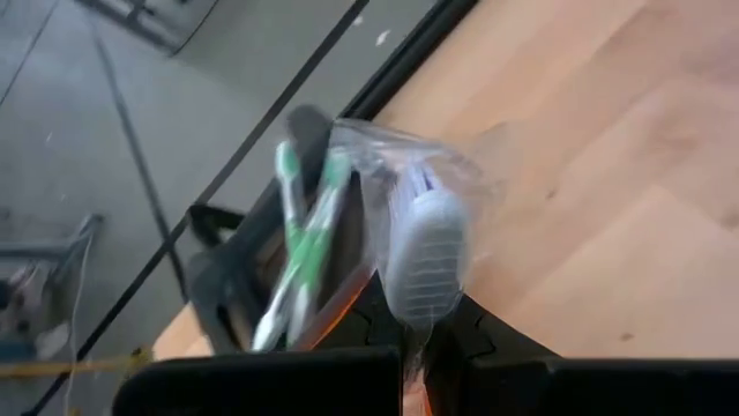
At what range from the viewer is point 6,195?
130.06 inches

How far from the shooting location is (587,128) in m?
0.265

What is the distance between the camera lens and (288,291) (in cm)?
30.7

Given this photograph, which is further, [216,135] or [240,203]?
[216,135]

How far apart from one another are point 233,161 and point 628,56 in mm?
1780

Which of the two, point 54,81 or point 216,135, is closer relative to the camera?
point 216,135

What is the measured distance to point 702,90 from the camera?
0.773 feet

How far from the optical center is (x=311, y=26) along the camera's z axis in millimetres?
1741

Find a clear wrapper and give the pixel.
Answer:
(424, 253)

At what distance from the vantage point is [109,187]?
240.9 cm

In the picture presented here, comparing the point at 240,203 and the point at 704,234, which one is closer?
the point at 704,234

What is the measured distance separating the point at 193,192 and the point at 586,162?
1.990 metres

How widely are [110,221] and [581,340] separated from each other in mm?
2721

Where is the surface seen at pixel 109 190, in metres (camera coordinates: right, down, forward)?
(-1.711, -0.140, 2.406)

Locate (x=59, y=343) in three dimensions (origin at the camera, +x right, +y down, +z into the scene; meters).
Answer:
(-1.844, 0.777, 2.178)

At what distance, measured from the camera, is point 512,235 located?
27.6 cm

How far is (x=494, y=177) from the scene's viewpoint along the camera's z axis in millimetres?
292

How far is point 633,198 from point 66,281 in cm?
305.6
